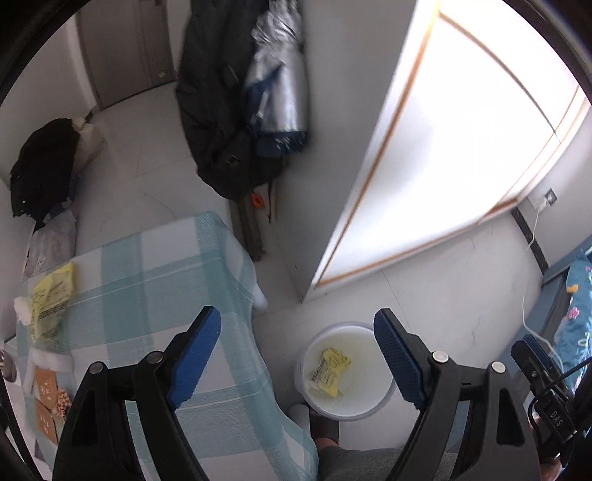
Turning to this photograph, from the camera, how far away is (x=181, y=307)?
218 millimetres

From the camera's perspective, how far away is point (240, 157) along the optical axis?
327 millimetres

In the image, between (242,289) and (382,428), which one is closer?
(242,289)

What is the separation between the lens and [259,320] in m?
0.630

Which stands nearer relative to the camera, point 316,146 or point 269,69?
point 269,69

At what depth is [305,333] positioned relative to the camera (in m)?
0.625

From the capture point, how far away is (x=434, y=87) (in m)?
0.145

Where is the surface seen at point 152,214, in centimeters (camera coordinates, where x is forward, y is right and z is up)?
(75.9, -55.7, 14.7)

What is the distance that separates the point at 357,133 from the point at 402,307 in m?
0.629

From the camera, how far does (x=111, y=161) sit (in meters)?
0.896

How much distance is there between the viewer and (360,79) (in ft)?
0.562

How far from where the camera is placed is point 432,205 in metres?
0.411

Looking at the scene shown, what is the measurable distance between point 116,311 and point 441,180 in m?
0.522

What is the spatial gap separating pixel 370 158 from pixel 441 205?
32.9 cm

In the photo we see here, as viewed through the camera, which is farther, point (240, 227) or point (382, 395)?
point (240, 227)

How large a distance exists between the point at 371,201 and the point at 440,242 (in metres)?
0.674

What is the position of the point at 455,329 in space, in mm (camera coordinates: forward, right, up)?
(655, 587, -282)

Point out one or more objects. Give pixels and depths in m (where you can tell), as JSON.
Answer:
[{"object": "white wardrobe door", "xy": [444, 147], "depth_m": 0.241}, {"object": "yellow wrapper", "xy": [330, 372], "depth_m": 0.535}, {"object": "white bucket", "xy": [370, 411], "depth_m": 0.336}, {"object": "black bag", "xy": [40, 166]}, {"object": "white crumpled tissue", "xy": [22, 309]}, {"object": "dark jacket", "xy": [214, 110], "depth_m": 0.274}]
